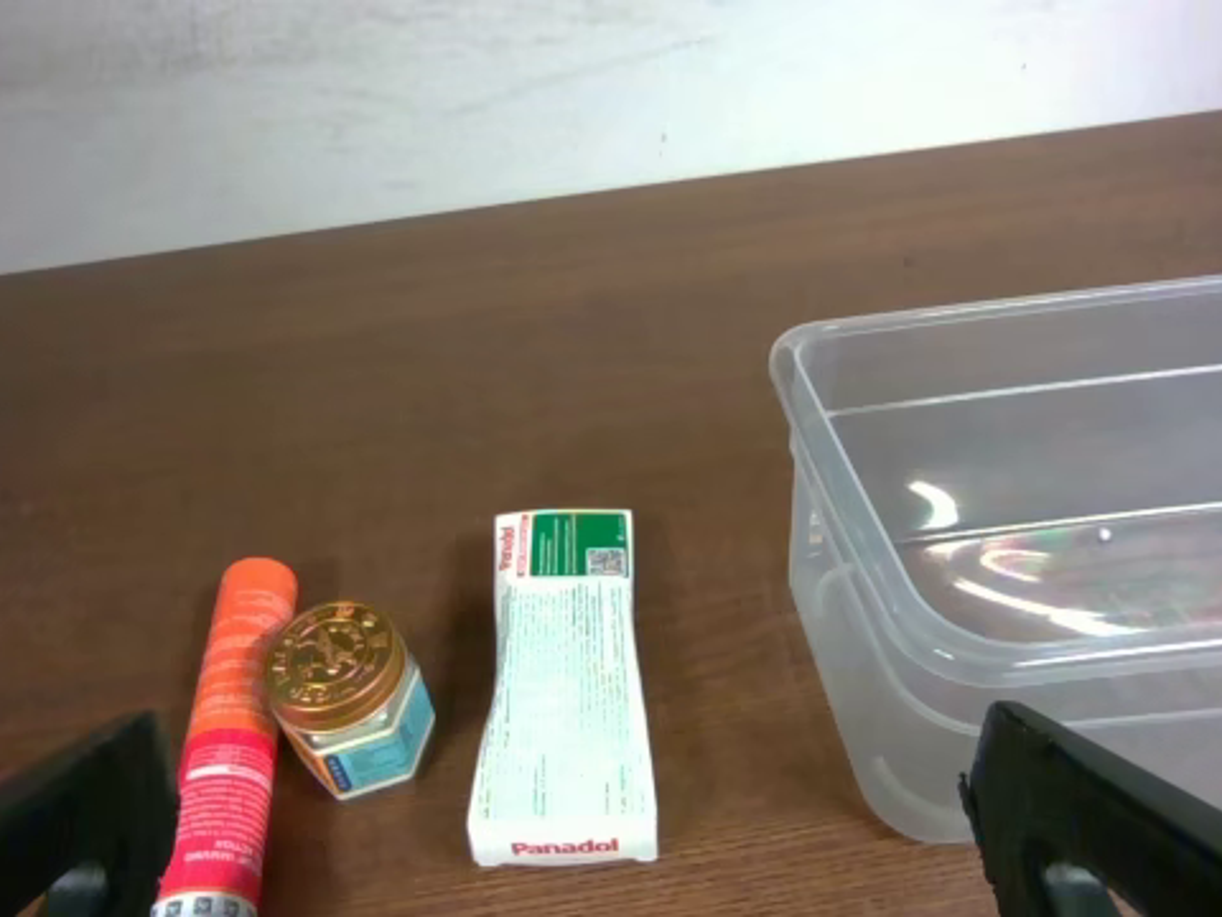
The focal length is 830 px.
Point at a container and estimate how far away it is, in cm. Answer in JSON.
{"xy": [350, 699], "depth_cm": 23.2}
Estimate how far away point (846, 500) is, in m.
0.21
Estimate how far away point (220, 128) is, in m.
0.54
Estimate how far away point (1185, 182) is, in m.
0.54
